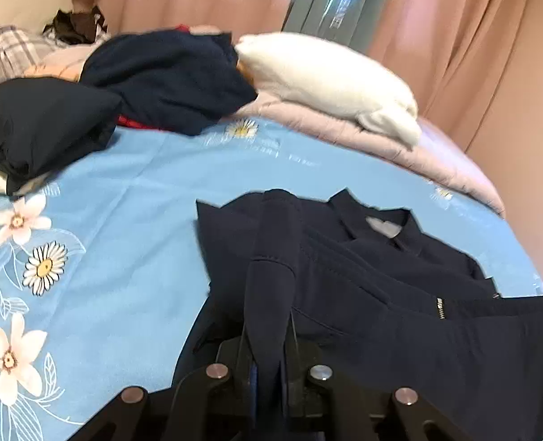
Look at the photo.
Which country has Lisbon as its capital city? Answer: Lisbon is the capital city of Portugal.
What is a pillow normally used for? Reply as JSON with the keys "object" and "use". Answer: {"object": "pillow", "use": "supporting the head while resting or sleeping"}
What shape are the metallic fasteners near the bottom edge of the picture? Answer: They are round.
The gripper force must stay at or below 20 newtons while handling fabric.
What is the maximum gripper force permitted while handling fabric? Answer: The maximum permitted gripper force is 20 newtons.
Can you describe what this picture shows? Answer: Dark clothing is spread out on a bed with a blue floral sheet, with more dark fabric items, a white pillow and pinkish curtains behind it, and black gripper parts at the bottom edge.
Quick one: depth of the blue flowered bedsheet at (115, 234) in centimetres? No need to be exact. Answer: Estimated at 30 centimeters.
